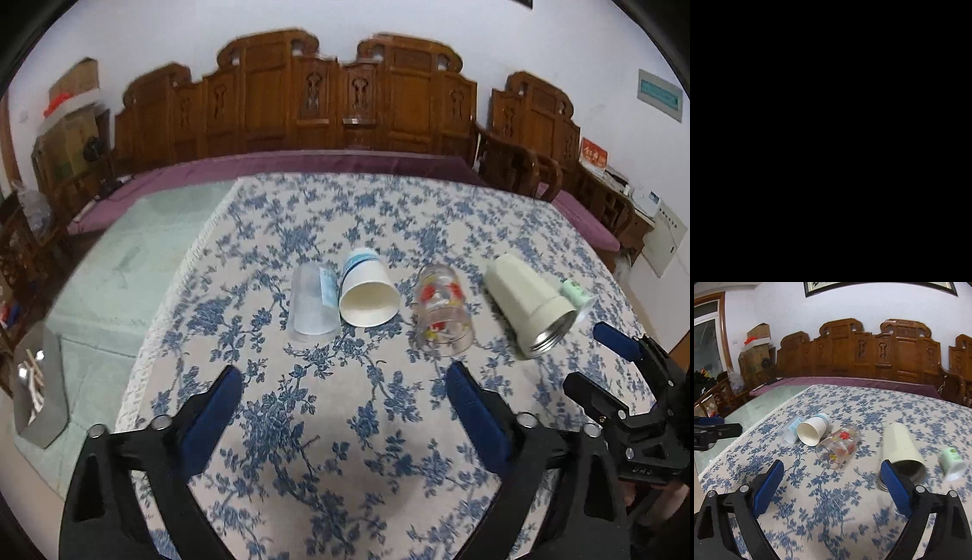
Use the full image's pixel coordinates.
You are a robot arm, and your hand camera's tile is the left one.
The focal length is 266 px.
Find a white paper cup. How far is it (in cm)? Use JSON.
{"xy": [366, 293], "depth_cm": 29.0}
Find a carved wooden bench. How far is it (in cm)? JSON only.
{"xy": [302, 108], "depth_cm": 103.6}
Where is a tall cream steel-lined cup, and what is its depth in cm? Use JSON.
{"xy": [528, 304], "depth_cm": 26.6}
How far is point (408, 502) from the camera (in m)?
0.182
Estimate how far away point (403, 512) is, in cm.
17.7
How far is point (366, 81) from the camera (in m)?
0.958
